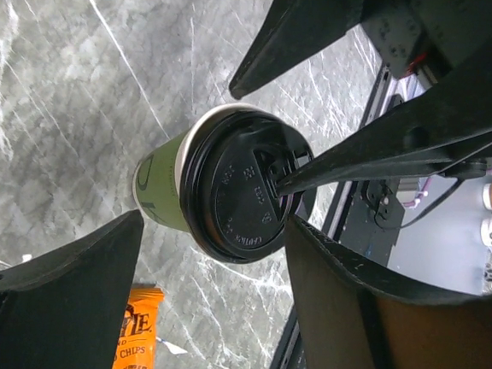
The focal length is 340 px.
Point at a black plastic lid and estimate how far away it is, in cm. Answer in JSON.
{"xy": [235, 212], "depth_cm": 17.6}
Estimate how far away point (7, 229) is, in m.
0.215
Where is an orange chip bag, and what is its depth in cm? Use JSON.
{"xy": [134, 358], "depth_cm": 24.6}
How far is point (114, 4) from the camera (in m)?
0.269
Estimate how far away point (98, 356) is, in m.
0.102
